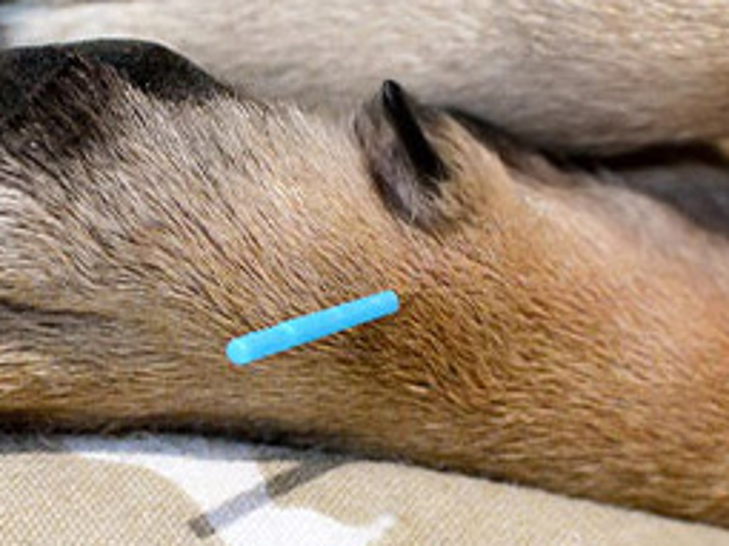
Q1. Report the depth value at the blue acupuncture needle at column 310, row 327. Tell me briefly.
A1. That's 29.6 cm.

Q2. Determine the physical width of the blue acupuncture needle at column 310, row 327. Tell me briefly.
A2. That'd be about 0.3 cm.

